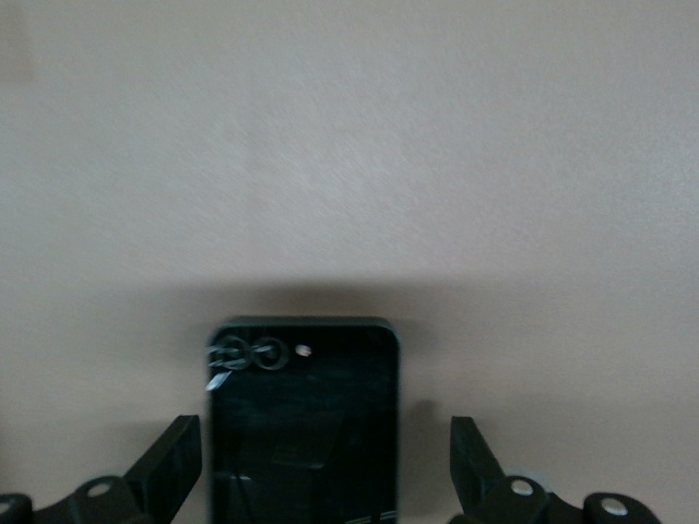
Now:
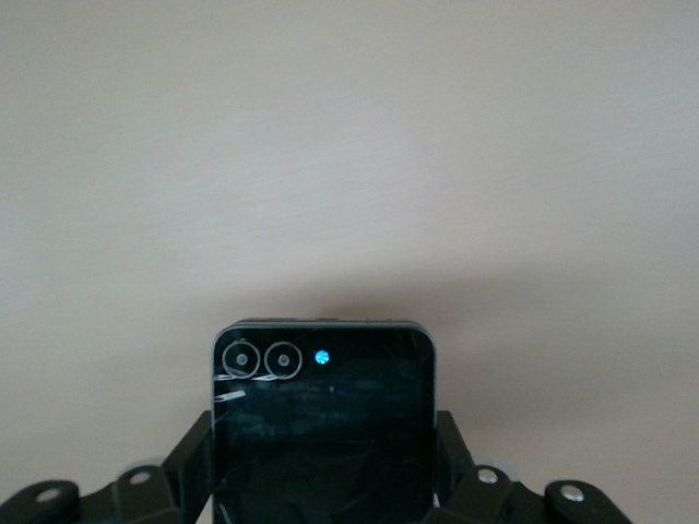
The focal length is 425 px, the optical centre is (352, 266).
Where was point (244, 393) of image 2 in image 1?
moved
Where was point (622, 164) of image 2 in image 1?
out of view
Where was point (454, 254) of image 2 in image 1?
out of view
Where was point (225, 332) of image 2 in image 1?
moved
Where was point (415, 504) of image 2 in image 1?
moved
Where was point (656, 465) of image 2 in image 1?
out of view
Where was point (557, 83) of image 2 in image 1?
out of view
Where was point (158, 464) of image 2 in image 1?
on the gripper
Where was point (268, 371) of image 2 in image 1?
moved
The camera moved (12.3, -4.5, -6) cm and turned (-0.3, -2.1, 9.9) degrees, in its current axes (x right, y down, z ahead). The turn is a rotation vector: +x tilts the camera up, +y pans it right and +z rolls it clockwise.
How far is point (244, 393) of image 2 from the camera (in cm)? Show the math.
Same point in image 1: it moved, so can't triangulate
Depth ≈ 13.8 cm
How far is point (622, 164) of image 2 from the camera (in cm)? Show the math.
Same point in image 1: out of view, so can't triangulate
Depth ≈ 23.0 cm
